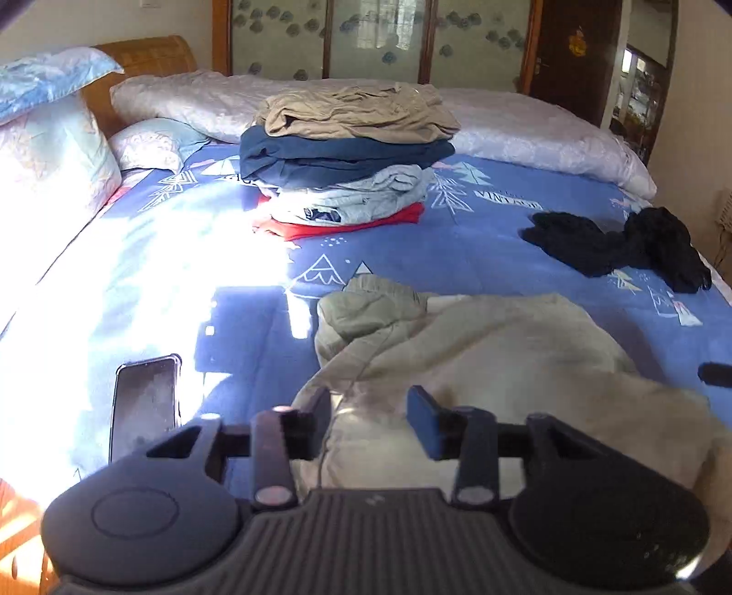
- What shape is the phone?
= The phone is a flat rectangle with rounded corners.
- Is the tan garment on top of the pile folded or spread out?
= Folded
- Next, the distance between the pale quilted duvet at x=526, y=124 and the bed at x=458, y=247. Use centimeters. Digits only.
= 81.4
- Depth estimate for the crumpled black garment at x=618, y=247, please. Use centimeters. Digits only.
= 49.1
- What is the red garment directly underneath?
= The light grey folded garment
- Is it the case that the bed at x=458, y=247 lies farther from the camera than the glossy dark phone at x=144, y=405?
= Yes.
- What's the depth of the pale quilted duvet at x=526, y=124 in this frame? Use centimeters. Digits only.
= 95.1
